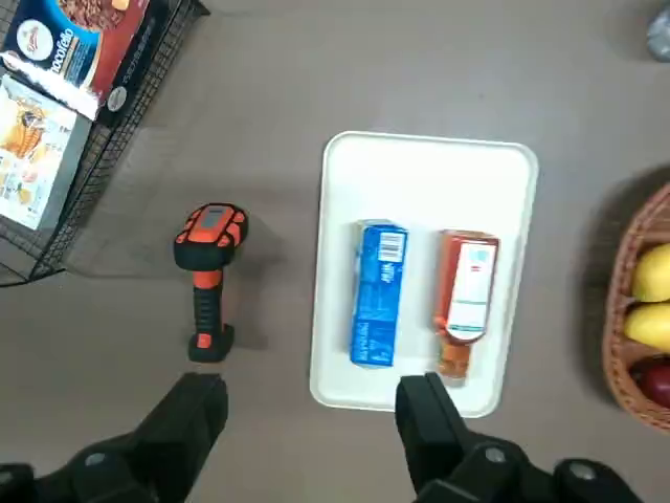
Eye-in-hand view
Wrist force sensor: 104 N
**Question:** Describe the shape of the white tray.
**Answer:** Rectangular with rounded corners

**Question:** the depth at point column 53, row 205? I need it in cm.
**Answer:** 50.3

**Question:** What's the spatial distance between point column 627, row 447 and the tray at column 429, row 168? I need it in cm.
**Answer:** 49.7

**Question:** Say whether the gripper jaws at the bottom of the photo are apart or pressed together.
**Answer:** Apart

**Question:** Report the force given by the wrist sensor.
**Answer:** 104 N

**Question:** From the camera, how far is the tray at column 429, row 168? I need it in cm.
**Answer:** 50.7

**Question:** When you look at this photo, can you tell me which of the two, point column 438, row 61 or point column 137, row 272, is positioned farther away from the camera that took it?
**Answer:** point column 137, row 272

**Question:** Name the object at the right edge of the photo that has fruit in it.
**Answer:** It is a brown woven basket.

